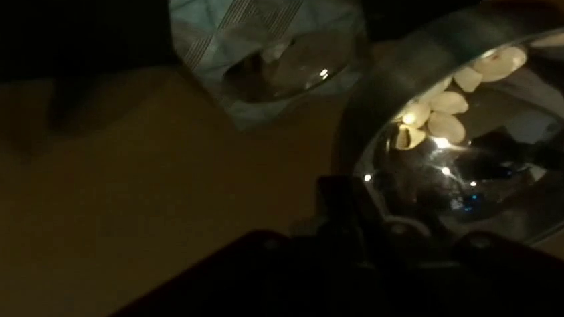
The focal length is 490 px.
<question>From where the camera is, is the spot at (x=35, y=184) the more distant one compared to the spot at (x=359, y=180)?</question>
<answer>Yes</answer>
